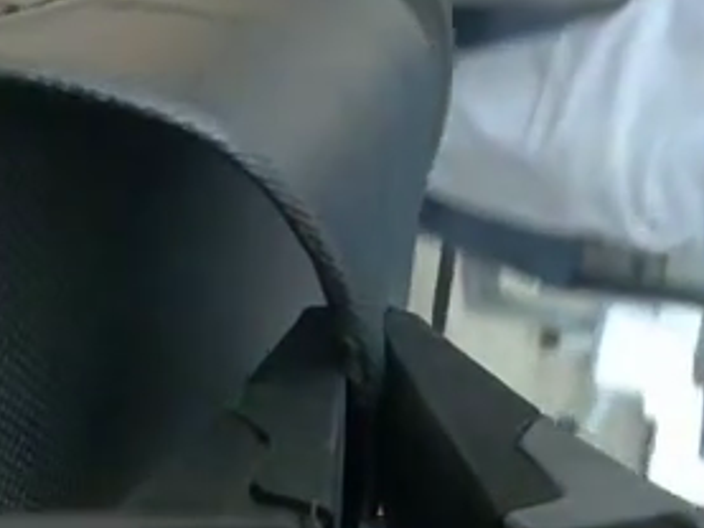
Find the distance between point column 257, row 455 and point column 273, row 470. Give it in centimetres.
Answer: In the real scene, point column 257, row 455 and point column 273, row 470 are separated by 0.3 centimeters, point to point.
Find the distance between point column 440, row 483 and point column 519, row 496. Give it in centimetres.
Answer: In the real scene, point column 440, row 483 and point column 519, row 496 are separated by 1.0 centimeters, point to point.
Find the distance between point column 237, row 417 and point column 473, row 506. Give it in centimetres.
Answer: In the real scene, point column 237, row 417 and point column 473, row 506 are separated by 2.3 centimeters, point to point.
